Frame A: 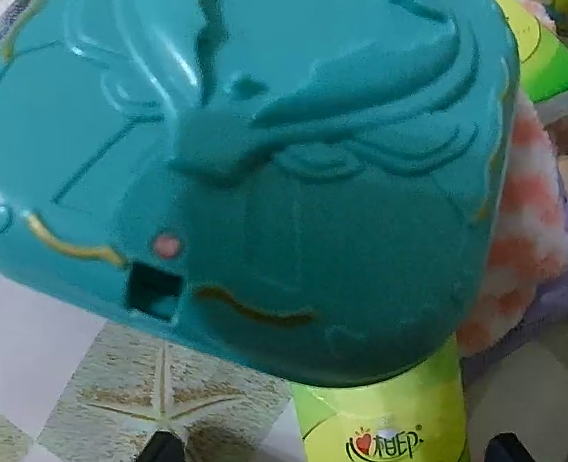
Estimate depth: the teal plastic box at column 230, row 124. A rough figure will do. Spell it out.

forty-seven millimetres

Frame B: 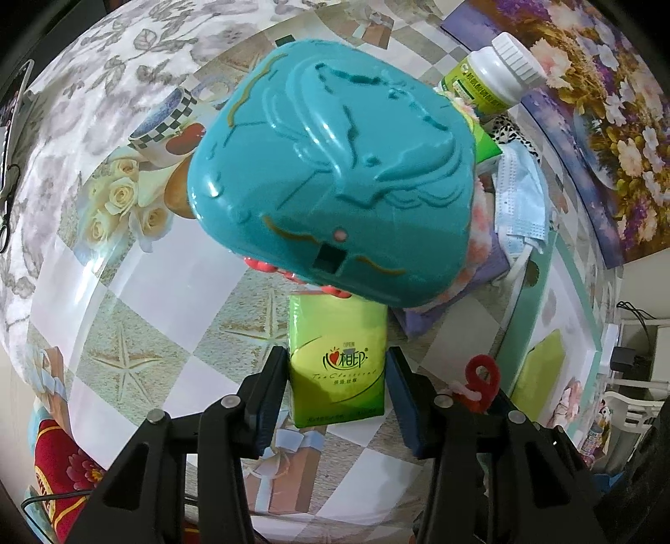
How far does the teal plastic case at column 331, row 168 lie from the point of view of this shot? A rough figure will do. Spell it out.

fifty-three millimetres

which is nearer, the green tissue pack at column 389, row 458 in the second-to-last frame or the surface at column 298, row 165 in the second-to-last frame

the surface at column 298, row 165 in the second-to-last frame

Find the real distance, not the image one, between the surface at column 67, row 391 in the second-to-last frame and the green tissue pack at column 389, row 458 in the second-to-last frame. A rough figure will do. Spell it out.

ninety-nine millimetres

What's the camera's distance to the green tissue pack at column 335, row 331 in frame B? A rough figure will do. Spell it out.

one hundred eleven millimetres

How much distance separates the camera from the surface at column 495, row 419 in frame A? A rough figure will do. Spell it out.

one hundred thirty-six millimetres

